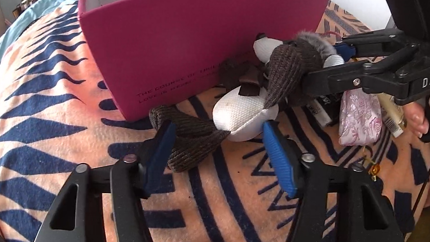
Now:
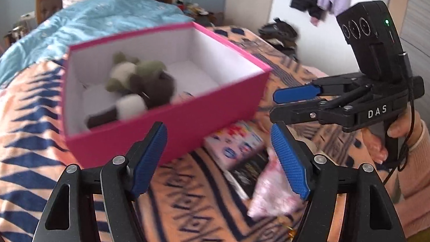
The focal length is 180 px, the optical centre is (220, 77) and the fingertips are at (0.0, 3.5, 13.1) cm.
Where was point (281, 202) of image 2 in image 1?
[369, 125]
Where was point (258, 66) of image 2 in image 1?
out of view
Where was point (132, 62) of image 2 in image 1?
out of view
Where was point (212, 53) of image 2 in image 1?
out of view
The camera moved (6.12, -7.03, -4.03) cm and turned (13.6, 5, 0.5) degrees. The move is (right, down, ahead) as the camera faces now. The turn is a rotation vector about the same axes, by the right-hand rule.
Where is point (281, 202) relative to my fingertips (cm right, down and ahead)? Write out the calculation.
Same point in image 1: (369, 125)
Lens distortion: too large to triangulate
Depth ≈ 16.0 cm
Right of the camera ≈ 7.0 cm
Down from the camera ≈ 14.2 cm
From the fingertips = (right, down, depth) − fingertips = (7.0, 14.2, 16.0) − (0.0, 3.5, 13.1) = (7.0, 10.7, 2.9) cm
If I closed now, would that point be between the fingertips? no
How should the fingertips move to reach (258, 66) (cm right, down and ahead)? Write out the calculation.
Same point in image 1: out of view, so can't triangulate
Depth ≈ 28.8 cm
Right of the camera ≈ 6.4 cm
Down from the camera ≈ -1.8 cm
From the fingertips = (right, down, depth) − fingertips = (6.4, -1.8, 28.8) − (0.0, 3.5, 13.1) = (6.4, -5.3, 15.7) cm
If I closed now, would that point be between the fingertips? no
